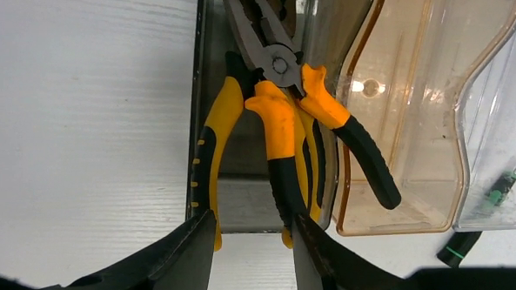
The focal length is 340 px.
Prompt: Relative to my gripper, is the screwdriver on the left or the right?
Response: Right

Prompt: With 50 millimetres more along my pointing direction, would I still be short of the screwdriver? (Y/N)
Response: Y

